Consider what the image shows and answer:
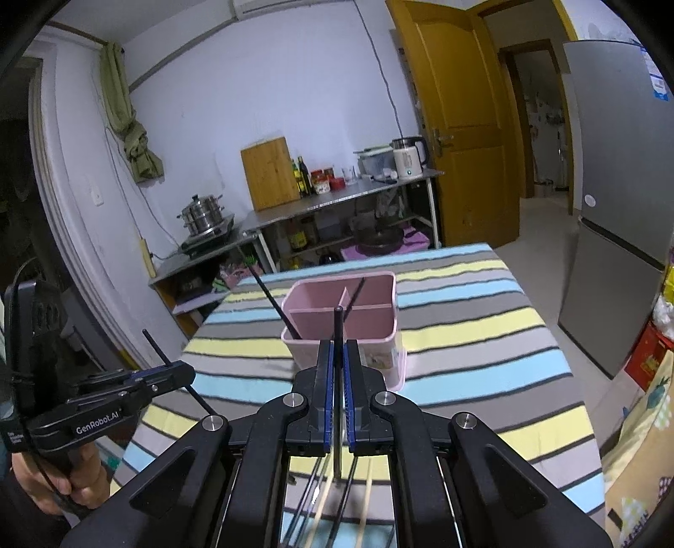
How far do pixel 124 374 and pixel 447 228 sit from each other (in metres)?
1.79

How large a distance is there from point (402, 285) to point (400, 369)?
0.23 meters

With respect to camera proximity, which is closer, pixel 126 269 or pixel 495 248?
pixel 126 269

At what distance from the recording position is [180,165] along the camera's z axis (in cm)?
140.5

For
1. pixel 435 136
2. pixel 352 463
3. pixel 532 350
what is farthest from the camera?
pixel 435 136

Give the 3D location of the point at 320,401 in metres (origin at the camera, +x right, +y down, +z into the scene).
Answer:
(-0.005, 0.038, 0.078)

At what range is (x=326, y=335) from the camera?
1.145 feet

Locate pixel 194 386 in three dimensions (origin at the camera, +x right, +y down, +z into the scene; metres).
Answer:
(-0.275, 0.202, 0.426)

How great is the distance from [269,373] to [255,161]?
4.878ft

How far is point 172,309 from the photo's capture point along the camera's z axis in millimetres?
1379

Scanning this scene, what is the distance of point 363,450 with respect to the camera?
2.58 inches

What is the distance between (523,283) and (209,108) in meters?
2.38

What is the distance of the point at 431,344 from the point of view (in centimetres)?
37.9

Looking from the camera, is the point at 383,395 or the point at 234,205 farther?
the point at 234,205

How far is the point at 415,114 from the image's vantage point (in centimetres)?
153.9

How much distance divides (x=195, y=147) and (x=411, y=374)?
5.906ft

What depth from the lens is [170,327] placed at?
1.36m

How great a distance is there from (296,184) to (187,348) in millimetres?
1300

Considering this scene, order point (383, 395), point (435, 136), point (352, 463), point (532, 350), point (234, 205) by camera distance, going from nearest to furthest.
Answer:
1. point (383, 395)
2. point (352, 463)
3. point (532, 350)
4. point (435, 136)
5. point (234, 205)

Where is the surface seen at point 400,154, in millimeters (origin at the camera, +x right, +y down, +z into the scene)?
(358, -708, 1264)

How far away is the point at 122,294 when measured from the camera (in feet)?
3.32

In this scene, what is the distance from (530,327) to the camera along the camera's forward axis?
32.2 centimetres

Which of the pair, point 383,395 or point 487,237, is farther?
point 487,237
